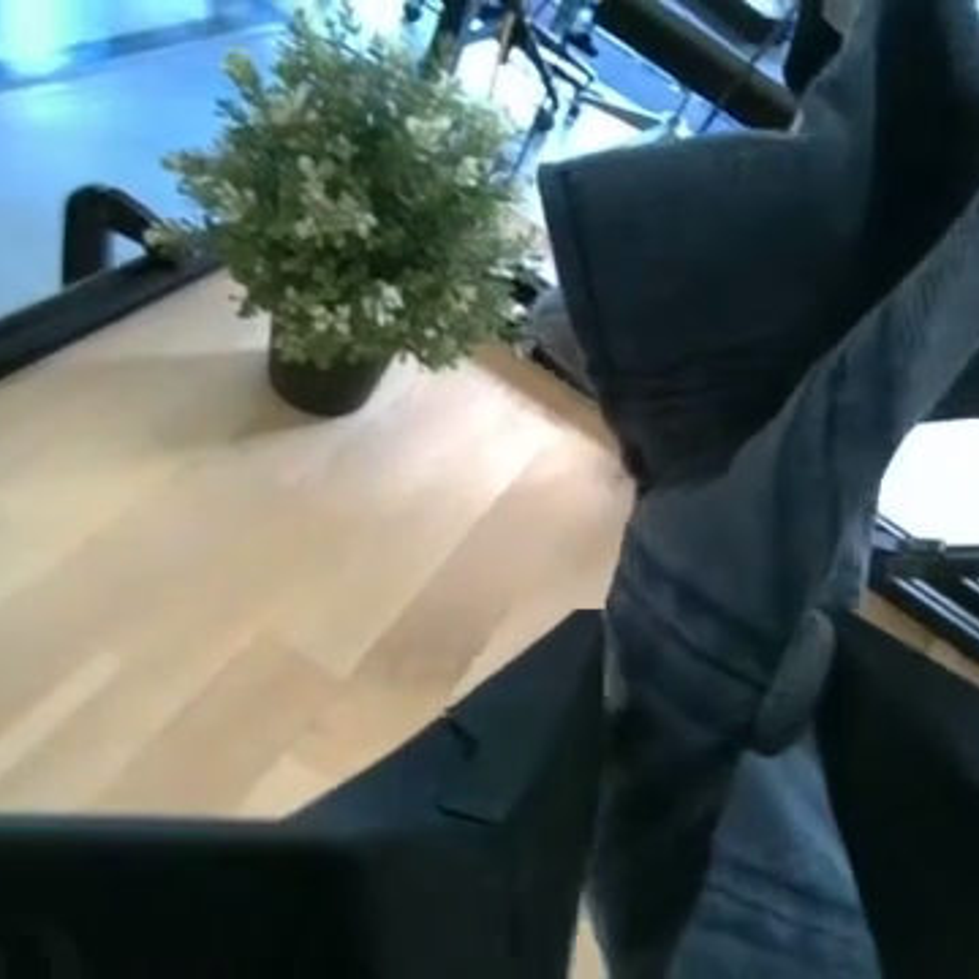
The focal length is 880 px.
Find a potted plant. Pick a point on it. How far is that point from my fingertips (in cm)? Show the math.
Where the fingertips would meet: at (688, 652), depth ≈ 11.0 cm
Potted plant: at (346, 186), depth ≈ 40.3 cm
Ahead = object depth − fingertip depth = 40.3 − 11.0 = 29.3 cm
Right of the fingertips ≈ -12.9 cm
Down from the fingertips ≈ -16.2 cm
Total distance = √(ahead² + right² + down²) = √(29.3² + (-12.9)² + (-16.2)²) = 35.9 cm
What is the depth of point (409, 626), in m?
0.48
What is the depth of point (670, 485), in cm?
11.1
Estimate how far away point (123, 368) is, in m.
0.50
